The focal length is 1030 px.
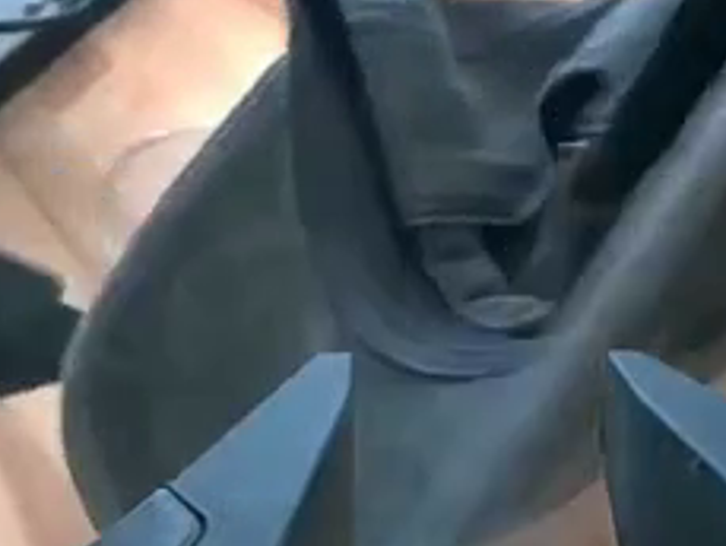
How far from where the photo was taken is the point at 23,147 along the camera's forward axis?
1.672 ft

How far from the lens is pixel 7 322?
10.01 inches

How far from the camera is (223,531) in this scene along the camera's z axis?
0.067m

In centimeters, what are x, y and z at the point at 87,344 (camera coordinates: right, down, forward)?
(-6.7, 1.7, 25.6)

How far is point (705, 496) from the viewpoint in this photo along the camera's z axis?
80 millimetres

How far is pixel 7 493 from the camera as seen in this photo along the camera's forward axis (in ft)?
1.346

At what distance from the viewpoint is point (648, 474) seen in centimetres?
9.1

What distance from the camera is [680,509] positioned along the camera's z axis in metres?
0.085

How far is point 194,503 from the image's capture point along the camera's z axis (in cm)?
7.1

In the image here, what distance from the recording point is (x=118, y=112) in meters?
0.498
